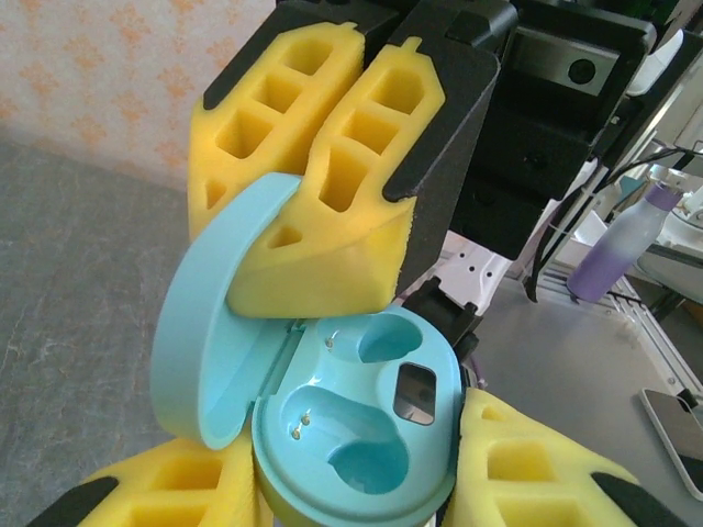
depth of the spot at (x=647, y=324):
84.0 cm
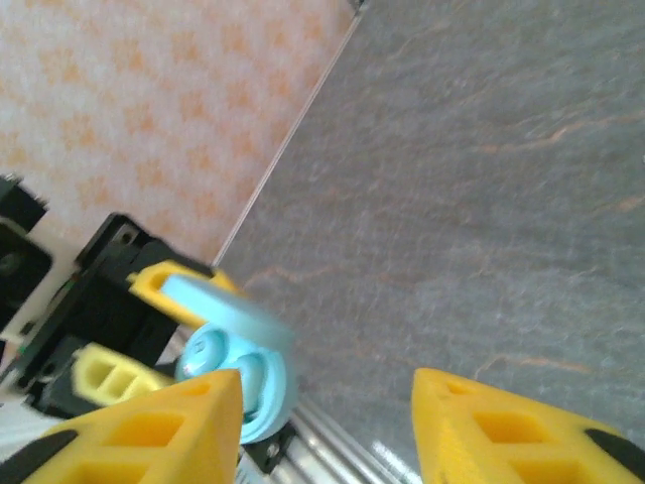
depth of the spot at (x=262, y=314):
14.8 cm
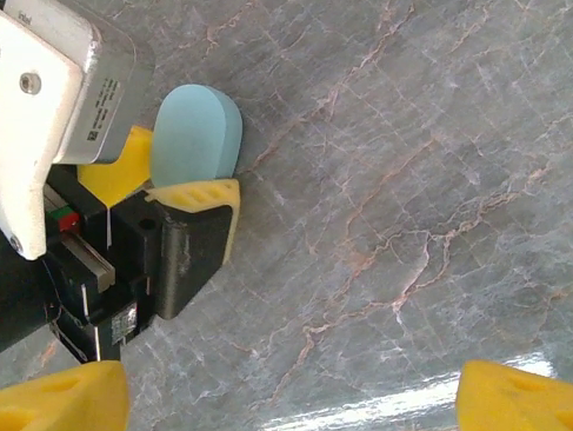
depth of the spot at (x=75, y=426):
7.4 cm
